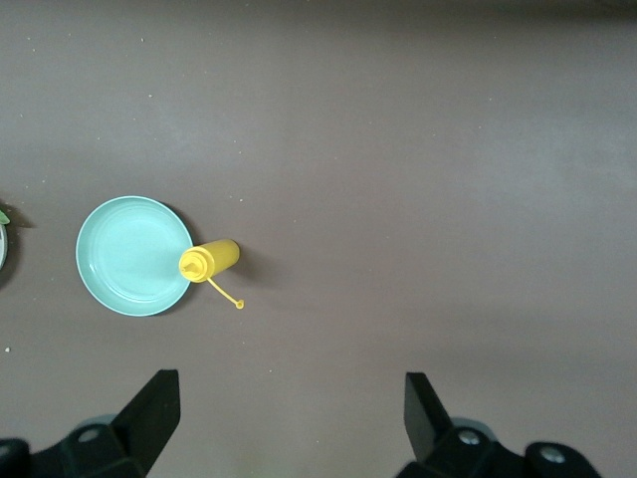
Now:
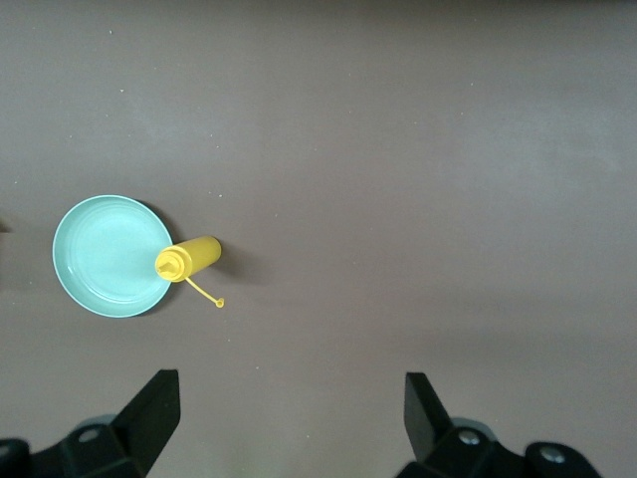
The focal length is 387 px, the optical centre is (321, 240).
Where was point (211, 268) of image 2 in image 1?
[230, 270]
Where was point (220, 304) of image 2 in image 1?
[240, 305]
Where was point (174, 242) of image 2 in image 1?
[195, 244]
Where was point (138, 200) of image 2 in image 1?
[161, 202]
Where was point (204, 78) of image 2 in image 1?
[230, 85]
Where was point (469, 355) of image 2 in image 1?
[481, 365]
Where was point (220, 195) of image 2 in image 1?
[241, 200]
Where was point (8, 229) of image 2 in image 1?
[32, 225]
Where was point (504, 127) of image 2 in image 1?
[521, 142]
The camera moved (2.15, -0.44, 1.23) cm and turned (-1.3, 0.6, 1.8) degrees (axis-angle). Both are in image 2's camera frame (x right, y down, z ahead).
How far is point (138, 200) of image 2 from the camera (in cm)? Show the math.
Match in image 1: (161, 202)
Lens distortion: small
Corrected for the turn = (161, 202) rotated by (1.3, -0.6, -1.8) degrees = (155, 198)
Disparity in x = 155 − 138 = 17 px
Pixels from centre = 155 − 321 = -166 px
Depth = (focal length × move right − pixels from centre × move ahead) / disparity = (387 × 2.15 − (-166) × 1.23) / 17 = (832.05 − (-204.18)) / 17 = 1036.23 / 17 = 61.0 cm
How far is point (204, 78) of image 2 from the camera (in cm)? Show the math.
Match in image 1: (230, 85)
Lens distortion: small
Corrected for the turn = (230, 85) rotated by (1.3, -0.6, -1.8) degrees = (220, 77)
Disparity in x = 220 − 204 = 16 px
Pixels from centre = 220 − 321 = -101 px
Depth = (focal length × move right − pixels from centre × move ahead) / disparity = (387 × 2.15 − (-101) × 1.23) / 16 = (832.05 − (-124.23)) / 16 = 956.28 / 16 = 59.8 cm
